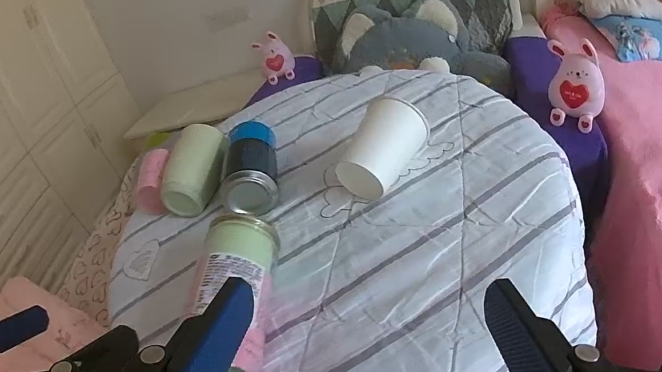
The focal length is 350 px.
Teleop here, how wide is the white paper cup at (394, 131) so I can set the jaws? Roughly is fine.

Approx. 59 millimetres

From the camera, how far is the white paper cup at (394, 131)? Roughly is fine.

Approx. 328 millimetres

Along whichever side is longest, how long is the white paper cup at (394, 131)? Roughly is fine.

Approx. 105 millimetres

